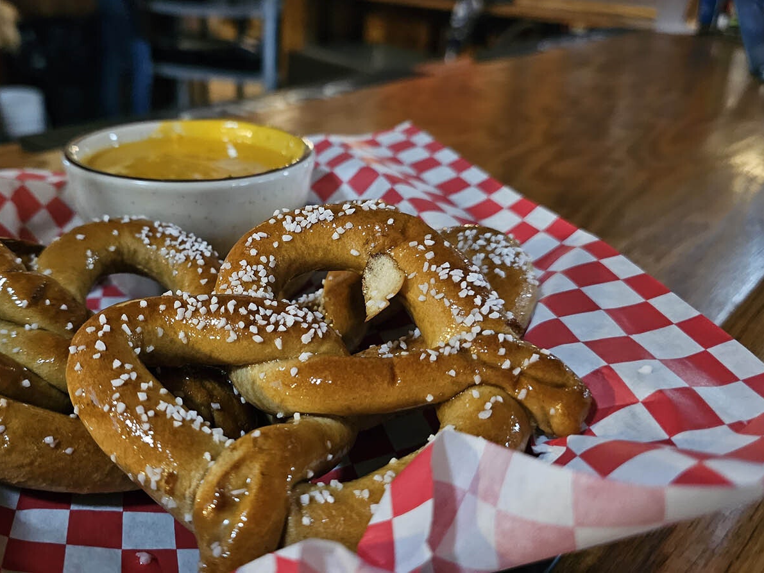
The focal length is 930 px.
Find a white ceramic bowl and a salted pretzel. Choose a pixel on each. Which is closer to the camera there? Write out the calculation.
White ceramic bowl: at (186, 195), depth ≈ 34.1 cm
Salted pretzel: at (426, 298), depth ≈ 28.2 cm
Comparison: 28.2 < 34.1
Closer to the camera: salted pretzel
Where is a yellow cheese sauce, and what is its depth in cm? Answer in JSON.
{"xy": [199, 151], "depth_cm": 41.0}
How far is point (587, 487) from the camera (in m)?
0.216
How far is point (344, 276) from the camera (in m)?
0.311
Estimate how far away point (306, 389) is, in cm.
25.4
